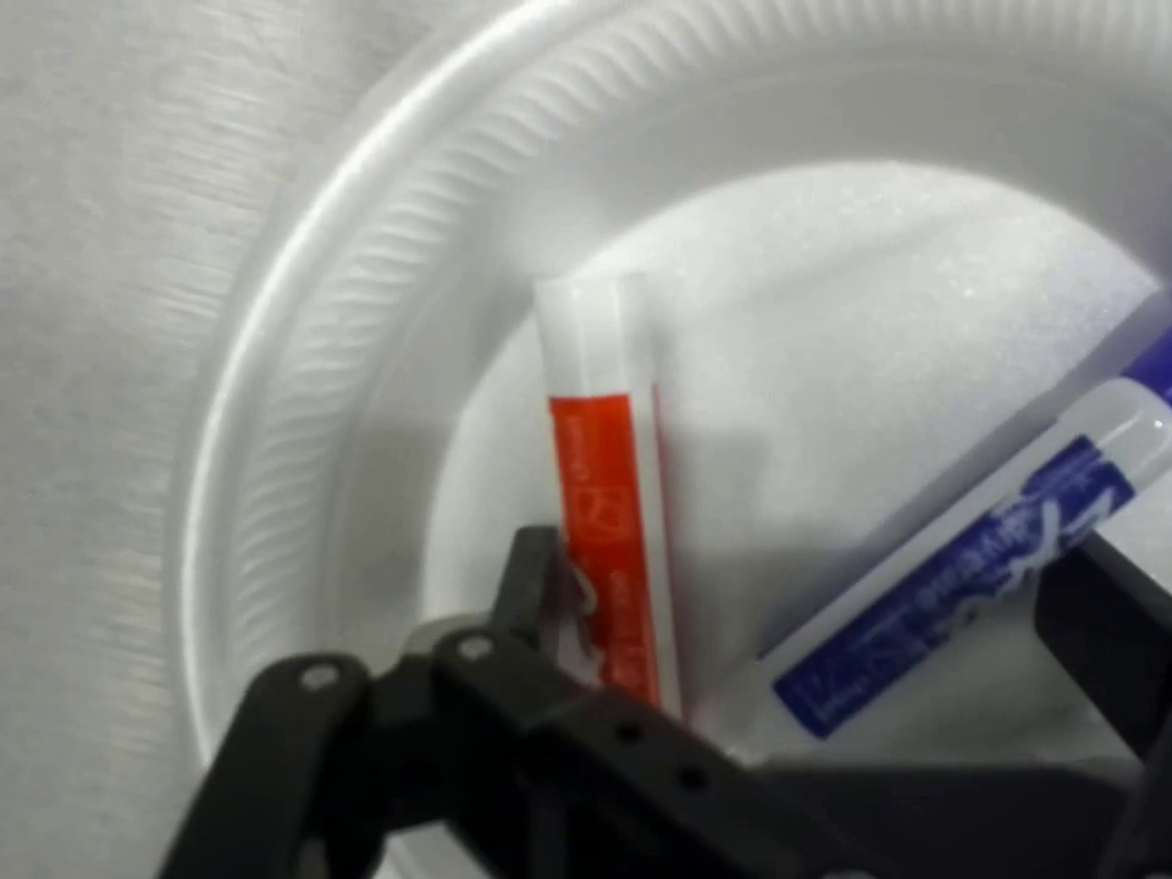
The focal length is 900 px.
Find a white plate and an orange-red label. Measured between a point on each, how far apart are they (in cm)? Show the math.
White plate: at (929, 191), depth ≈ 14.9 cm
Orange-red label: at (593, 423), depth ≈ 14.5 cm
Difference in the image plane ≈ 6.8 cm
Depth difference = 14.9 - 14.5 = 0.4 cm
Distance = √(difference in the image plane² + depth difference²) = √(6.8² + 0.4²) = 6.8 cm
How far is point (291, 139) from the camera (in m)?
0.15
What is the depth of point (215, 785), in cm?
9.0
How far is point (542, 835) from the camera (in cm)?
9.7
